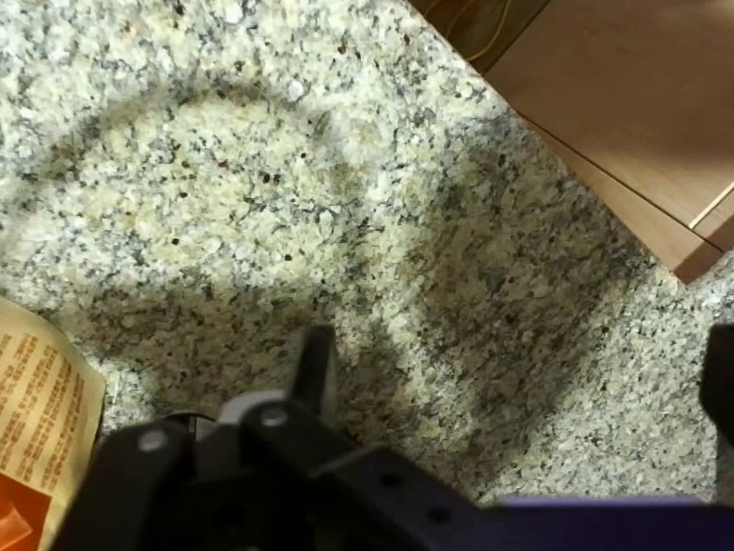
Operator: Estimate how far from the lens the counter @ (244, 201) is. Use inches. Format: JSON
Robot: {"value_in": 17.7}
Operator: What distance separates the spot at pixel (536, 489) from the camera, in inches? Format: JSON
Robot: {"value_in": 25.2}
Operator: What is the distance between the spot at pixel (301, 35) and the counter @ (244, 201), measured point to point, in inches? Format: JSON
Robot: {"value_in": 4.4}
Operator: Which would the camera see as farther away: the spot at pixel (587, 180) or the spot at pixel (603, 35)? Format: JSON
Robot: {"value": "spot at pixel (603, 35)"}
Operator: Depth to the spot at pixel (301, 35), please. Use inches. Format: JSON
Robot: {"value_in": 16.1}
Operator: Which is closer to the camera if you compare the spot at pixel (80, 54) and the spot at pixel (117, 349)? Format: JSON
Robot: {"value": "spot at pixel (80, 54)"}
